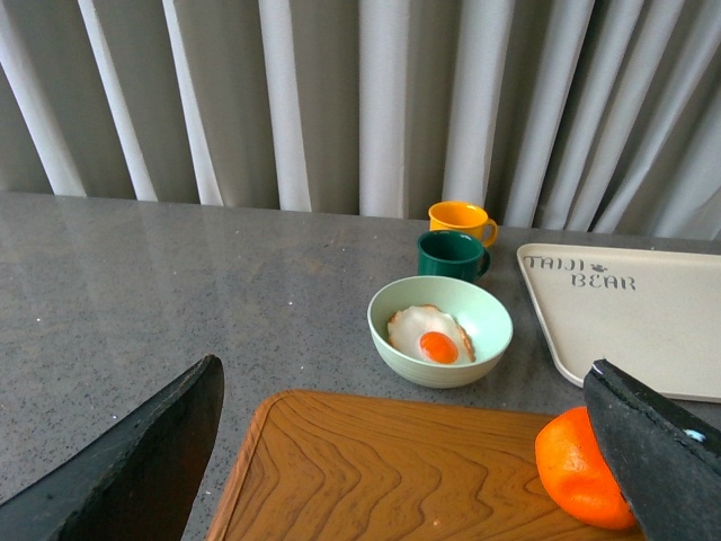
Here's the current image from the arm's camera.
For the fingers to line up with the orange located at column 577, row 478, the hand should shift 12.4 cm to the right.
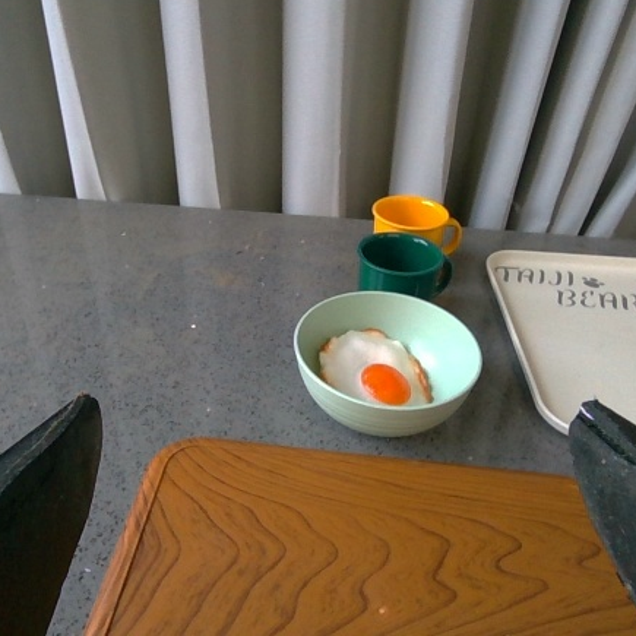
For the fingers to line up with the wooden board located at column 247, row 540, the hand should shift 2.6 cm to the left.
